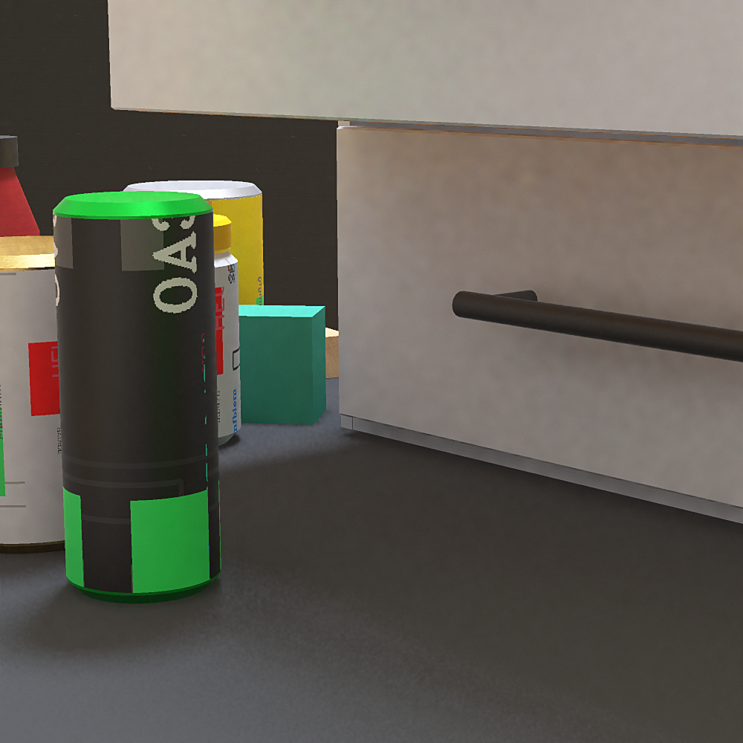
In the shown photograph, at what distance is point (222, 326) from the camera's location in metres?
0.835

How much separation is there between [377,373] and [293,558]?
0.639ft

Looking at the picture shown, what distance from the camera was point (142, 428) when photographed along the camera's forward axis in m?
0.601

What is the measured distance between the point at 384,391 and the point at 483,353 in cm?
7.0

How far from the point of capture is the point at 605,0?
556mm

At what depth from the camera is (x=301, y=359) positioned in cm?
89.2

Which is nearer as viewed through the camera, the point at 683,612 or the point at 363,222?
the point at 683,612

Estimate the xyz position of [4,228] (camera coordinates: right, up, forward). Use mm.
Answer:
(-163, 64, 820)

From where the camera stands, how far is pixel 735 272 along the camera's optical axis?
683 mm

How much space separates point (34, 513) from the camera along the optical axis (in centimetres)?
66.9

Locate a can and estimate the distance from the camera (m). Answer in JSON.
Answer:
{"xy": [138, 394], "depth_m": 0.598}

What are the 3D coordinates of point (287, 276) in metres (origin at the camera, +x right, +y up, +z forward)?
(-0.212, 0.242, 4.668)

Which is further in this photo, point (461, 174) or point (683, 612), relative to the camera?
point (461, 174)

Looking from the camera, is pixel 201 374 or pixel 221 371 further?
pixel 221 371

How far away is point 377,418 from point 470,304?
0.409ft

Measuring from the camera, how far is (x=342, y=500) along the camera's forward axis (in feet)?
2.462

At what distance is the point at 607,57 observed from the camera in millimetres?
558

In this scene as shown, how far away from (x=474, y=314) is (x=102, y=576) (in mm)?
207
